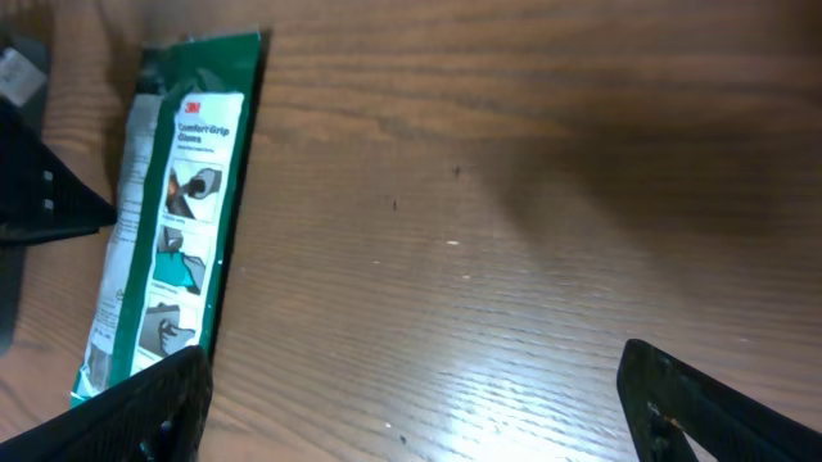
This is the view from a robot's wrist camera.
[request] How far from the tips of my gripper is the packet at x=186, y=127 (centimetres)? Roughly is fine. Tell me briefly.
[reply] Straight-line range from the fingertips to the packet at x=186, y=127: 27 cm.
